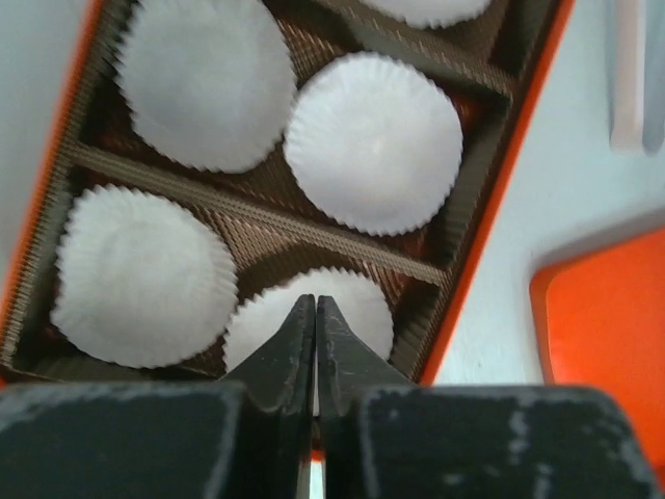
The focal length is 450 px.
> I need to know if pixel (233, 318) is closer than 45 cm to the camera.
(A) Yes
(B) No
A
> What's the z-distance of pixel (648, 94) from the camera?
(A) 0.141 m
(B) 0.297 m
B
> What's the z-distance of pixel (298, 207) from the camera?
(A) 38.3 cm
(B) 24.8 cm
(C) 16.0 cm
B
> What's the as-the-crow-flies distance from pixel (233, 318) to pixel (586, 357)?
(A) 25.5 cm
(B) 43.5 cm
A
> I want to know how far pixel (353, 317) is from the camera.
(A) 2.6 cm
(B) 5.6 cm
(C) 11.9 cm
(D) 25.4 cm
D
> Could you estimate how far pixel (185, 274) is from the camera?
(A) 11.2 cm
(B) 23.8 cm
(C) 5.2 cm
B
